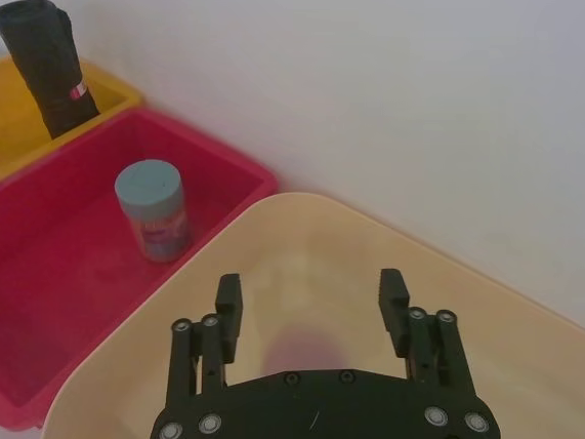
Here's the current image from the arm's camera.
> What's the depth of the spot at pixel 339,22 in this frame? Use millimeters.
It's 239 mm away.
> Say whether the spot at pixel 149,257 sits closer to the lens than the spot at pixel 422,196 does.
no
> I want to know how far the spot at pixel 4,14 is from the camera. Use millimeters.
308 mm, roughly.
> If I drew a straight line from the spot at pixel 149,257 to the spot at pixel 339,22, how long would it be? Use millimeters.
Around 242 mm.
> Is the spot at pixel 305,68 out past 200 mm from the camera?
yes
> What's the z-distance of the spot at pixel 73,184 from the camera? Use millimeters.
Close to 366 mm.
